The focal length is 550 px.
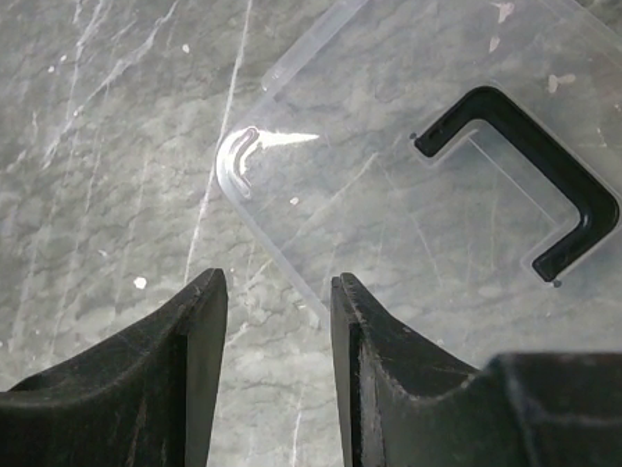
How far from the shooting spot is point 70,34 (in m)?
0.322

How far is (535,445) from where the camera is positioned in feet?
0.105

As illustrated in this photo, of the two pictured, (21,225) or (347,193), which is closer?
(347,193)

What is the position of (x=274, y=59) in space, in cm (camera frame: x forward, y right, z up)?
(28.1, -1.9, 9.1)

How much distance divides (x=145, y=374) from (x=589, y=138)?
219 millimetres

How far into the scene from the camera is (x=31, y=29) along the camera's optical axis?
0.331 m

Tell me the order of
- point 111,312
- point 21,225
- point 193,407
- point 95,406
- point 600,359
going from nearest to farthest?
point 600,359
point 95,406
point 193,407
point 111,312
point 21,225

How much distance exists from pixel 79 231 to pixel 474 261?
0.710ft

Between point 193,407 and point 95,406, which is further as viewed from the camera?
point 193,407

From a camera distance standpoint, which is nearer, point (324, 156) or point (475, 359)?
point (475, 359)

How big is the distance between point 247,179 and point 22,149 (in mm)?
153

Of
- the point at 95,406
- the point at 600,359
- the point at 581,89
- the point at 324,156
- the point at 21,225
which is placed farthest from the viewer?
the point at 21,225

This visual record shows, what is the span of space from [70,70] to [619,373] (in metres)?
0.346

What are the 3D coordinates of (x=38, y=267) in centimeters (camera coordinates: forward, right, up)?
(31.8, -16.1, -2.0)

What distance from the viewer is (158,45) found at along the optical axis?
0.302 metres

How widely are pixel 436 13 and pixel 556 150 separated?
0.090 metres

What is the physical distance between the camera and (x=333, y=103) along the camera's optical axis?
0.269 metres

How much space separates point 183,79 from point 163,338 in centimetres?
22.9

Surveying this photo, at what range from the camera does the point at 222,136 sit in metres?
0.287

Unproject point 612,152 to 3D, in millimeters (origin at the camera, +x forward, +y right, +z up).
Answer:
(231, 128, 34)

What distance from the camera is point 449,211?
0.250m

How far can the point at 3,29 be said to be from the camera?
0.338 m

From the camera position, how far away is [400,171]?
0.258 m
